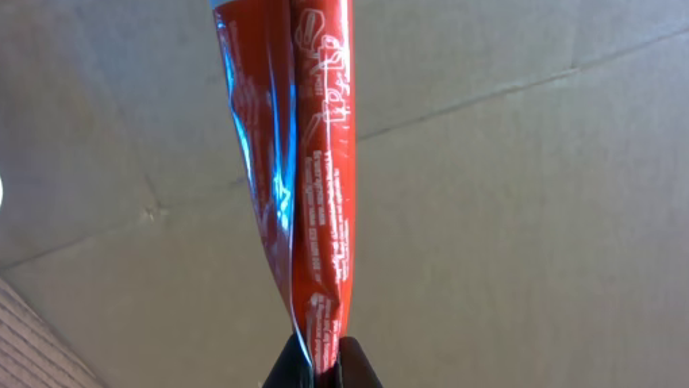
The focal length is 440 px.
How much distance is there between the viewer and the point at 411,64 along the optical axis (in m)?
0.275

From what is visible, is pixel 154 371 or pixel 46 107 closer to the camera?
pixel 46 107

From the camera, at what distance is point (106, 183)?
28.6 centimetres

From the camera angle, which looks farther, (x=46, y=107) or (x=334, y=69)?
(x=46, y=107)

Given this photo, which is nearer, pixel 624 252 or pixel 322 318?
pixel 322 318

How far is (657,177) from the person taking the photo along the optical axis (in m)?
0.334

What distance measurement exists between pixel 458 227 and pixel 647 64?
0.164m

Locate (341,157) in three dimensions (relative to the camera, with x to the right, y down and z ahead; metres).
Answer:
(-0.001, -0.006, 0.078)

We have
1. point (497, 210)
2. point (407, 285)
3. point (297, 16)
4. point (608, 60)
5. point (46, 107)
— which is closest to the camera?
point (297, 16)

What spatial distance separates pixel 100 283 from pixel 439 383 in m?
0.311

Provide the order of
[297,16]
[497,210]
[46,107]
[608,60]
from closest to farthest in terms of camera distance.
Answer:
[297,16]
[46,107]
[608,60]
[497,210]

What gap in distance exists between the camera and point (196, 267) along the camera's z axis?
0.325 m

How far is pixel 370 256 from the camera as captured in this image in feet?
1.114

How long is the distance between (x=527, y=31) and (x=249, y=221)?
0.221 metres

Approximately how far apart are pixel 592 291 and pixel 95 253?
40.3 cm

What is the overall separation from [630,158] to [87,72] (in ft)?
1.216

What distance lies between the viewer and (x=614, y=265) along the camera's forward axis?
1.219ft

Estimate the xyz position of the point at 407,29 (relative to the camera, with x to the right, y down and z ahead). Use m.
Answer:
(0.038, -0.099, 0.265)

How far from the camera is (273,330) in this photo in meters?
0.364

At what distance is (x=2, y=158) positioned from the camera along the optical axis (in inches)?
10.62

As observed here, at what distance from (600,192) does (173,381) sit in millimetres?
382

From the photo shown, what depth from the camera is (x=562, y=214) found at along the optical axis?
0.341 metres

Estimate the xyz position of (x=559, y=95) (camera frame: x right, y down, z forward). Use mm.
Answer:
(143, -65, 295)
